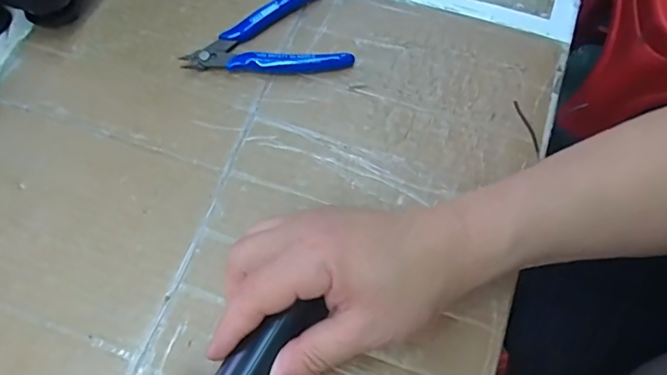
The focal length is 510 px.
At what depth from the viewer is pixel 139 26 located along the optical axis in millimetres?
392

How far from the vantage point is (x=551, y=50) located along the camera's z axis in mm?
391

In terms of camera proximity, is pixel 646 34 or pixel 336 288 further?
pixel 646 34

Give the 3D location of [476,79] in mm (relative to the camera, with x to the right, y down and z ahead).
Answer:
(104, -79, 376)

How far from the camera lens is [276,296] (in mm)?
253

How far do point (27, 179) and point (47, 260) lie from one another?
0.063 m

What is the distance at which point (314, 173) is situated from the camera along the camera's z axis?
0.348 metres

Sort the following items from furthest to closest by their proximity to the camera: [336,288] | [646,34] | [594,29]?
1. [594,29]
2. [646,34]
3. [336,288]

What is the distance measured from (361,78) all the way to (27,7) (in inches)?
9.71

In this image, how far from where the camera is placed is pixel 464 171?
1.143 ft

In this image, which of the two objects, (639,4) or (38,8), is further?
(639,4)

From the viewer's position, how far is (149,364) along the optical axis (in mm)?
297

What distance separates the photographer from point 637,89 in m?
0.816

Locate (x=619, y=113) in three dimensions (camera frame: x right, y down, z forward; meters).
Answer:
(0.470, -0.122, 0.853)

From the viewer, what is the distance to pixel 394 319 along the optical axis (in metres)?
0.251

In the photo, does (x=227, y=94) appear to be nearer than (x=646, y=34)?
Yes

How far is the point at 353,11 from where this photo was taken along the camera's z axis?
0.402 metres

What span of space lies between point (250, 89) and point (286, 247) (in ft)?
0.514

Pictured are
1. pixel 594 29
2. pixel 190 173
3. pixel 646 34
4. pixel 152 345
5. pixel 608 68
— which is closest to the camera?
pixel 152 345

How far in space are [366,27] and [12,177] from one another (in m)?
0.275

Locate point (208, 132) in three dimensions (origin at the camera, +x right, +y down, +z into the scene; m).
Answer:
(-0.089, -0.039, 0.358)

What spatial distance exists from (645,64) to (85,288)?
82.0 cm
